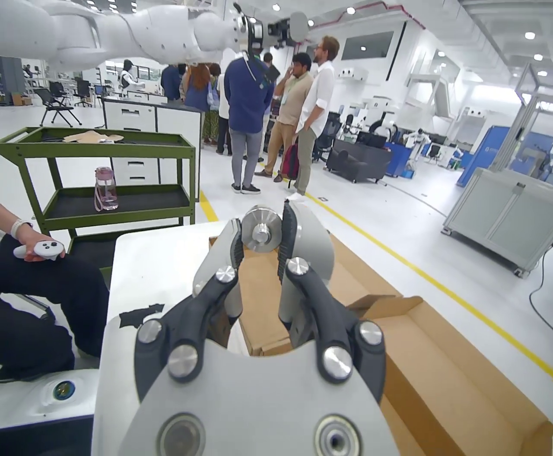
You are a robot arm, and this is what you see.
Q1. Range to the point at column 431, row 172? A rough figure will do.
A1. 4.6 m

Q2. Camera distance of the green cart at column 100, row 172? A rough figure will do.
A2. 0.9 m

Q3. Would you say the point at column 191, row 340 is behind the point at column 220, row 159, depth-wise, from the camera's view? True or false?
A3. False

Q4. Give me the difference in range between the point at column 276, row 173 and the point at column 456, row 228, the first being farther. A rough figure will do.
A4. 1.2 m

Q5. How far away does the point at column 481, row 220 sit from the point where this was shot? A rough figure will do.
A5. 1.9 m

